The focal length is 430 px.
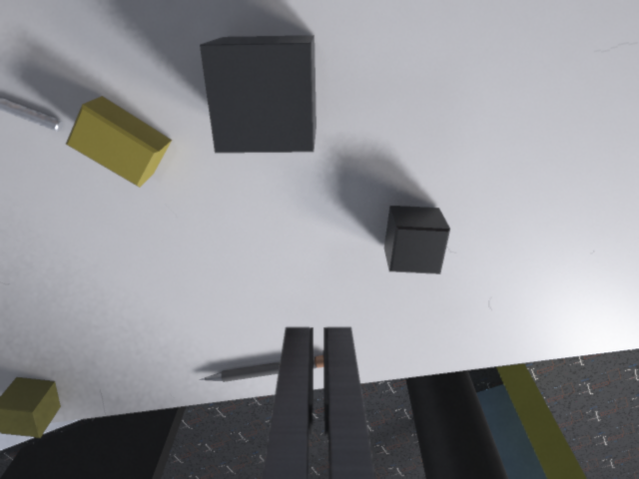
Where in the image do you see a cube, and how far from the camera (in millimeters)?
(261, 93), 162 millimeters

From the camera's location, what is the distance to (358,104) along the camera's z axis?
0.665ft

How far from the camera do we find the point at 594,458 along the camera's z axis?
170.2 cm

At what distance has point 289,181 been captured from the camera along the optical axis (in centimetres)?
22.2

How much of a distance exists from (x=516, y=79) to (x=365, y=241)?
0.351 feet

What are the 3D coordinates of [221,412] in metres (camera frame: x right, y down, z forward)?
(-0.369, 0.650, 1.614)

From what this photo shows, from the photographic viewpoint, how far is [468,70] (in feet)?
0.639

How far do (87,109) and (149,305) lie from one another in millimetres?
124

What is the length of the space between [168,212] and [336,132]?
10.0 cm

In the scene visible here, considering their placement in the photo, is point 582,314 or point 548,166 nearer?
point 548,166

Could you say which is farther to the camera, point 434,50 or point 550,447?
point 550,447

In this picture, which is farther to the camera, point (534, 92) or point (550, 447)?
point (550, 447)

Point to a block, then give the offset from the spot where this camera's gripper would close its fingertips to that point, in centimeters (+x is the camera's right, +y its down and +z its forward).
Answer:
[415,239], offset (4.7, -3.2, 7.2)

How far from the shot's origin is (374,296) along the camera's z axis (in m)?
0.257

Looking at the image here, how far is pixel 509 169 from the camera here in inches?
8.53

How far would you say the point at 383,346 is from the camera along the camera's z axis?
0.276 m

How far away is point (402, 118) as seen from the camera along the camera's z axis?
0.674 ft

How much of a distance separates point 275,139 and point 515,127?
0.118 meters

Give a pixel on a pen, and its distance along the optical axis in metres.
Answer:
[254, 371], 0.280 metres

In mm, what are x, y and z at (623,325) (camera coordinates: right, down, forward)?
(186, 53, 264)
